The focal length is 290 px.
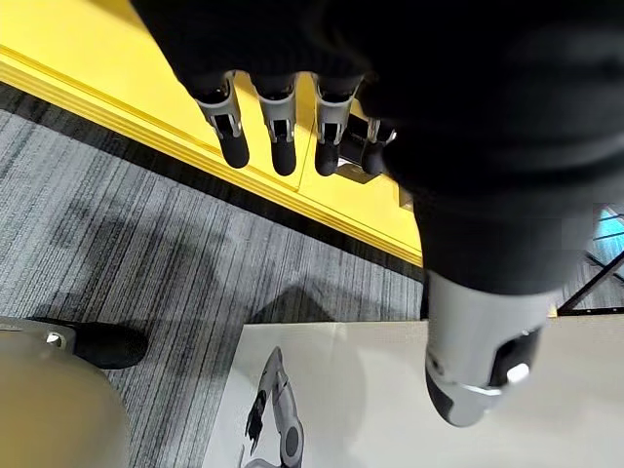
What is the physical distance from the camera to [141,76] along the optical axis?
379mm

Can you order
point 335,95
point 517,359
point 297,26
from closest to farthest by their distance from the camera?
point 297,26, point 517,359, point 335,95

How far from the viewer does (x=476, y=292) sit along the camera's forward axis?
0.066 metres

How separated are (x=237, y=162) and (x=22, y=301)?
0.481m

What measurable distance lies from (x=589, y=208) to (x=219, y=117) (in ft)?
0.418

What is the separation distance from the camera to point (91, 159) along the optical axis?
1.652ft

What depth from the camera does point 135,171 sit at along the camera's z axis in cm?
53.6

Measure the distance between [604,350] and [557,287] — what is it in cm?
12.4

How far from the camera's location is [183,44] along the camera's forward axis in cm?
6.9

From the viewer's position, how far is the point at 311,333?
1.159 feet

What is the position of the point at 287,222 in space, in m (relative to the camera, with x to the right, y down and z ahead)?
(-0.081, -0.047, 0.680)

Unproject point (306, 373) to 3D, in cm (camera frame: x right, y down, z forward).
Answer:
(-1.7, 14.8, 32.9)

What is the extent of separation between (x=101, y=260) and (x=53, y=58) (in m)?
0.289

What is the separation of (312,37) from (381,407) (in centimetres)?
24.8

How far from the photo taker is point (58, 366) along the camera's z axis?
0.618 feet

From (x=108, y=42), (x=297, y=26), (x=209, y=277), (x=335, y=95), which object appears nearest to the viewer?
(x=297, y=26)

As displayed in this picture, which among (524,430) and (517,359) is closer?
(517,359)

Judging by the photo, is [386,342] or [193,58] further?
[386,342]

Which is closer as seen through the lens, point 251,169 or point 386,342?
point 386,342

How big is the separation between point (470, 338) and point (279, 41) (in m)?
0.083

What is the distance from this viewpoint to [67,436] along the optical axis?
15.2cm

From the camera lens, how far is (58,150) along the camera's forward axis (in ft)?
1.579

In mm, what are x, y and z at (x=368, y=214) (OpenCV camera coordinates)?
(87, -54, 544)
